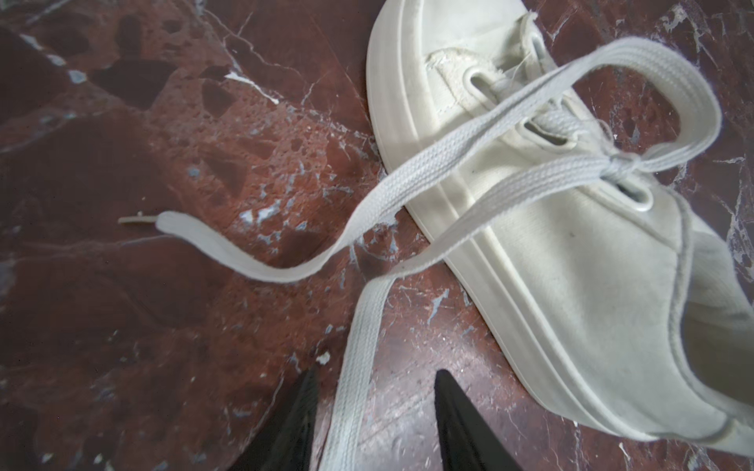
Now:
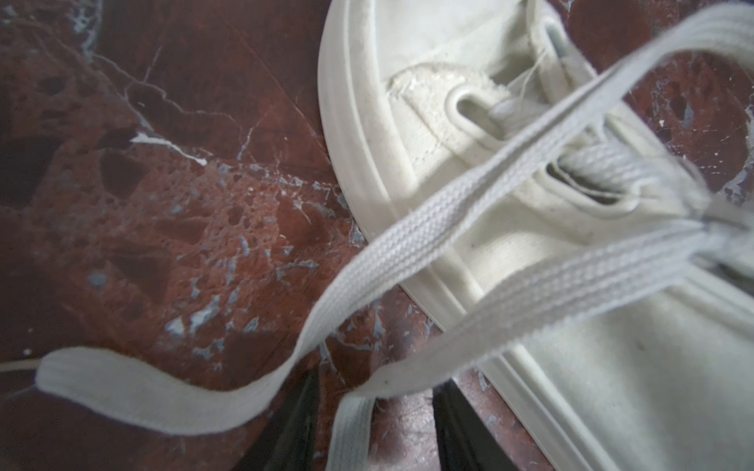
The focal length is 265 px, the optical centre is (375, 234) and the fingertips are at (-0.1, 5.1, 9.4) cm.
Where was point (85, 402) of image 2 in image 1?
[194, 243]
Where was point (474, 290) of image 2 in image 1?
[470, 202]
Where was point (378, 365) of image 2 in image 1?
[393, 266]
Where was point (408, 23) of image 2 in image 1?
[444, 20]
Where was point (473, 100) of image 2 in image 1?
[481, 77]
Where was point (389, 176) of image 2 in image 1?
[420, 120]
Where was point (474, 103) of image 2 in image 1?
[482, 79]
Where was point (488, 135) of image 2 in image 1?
[489, 100]
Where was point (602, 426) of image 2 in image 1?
[546, 296]
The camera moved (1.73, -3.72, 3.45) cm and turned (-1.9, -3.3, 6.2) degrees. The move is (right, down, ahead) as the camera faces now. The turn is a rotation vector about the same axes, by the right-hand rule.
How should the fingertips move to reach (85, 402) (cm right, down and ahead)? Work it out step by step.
Match in image 1: (194, 243)
Lens distortion: small
Without the rotation = (194, 243) rotated by (1.9, 3.3, -6.2) degrees = (217, 252)
Disparity in y = 252 - 402 = -150 px
Pixels from centre = 252 - 234 = 18 px
Depth = (focal length * move down - pixels from centre * move ahead) / disparity = (265 * (-3.72) - 18 * 3.45) / (-150) = (-985.8 - 62.1) / (-150) = -1047.9 / (-150) = 7.0 cm
Right of the camera ≈ -7.7 cm
Down from the camera ≈ 4.2 cm
From the fingertips = (right, down, depth) - fingertips = (-7.7, 4.2, 7.0) - (-0.1, 5.1, 9.4) = (-7.6, -0.9, -2.4) cm
Between the fingers? no
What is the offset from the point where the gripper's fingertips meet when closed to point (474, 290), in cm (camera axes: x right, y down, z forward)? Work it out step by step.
Match in image 1: (470, 202)
Lens distortion: small
Without the rotation = (470, 202) rotated by (1.9, 3.3, -6.2) degrees = (483, 181)
Disparity in y = 181 - 290 = -109 px
Pixels from centre = 181 - 234 = -53 px
Depth = (focal length * move down - pixels from centre * move ahead) / disparity = (265 * (-3.72) - (-53) * 3.45) / (-109) = (-985.8 - (-182.85)) / (-109) = -802.95 / (-109) = 7.4 cm
Right of the camera = (x - centre x) * depth / focal length = (474 - 375) * 7.4 / 265 = 2.8 cm
Down from the camera = (y - centre y) * depth / focal length = (290 - 234) * 7.4 / 265 = 1.6 cm
From the fingertips = (right, down, depth) - fingertips = (2.8, 1.6, 7.4) - (-0.1, 5.1, 9.4) = (2.9, -3.5, -2.0) cm
Between the fingers? no
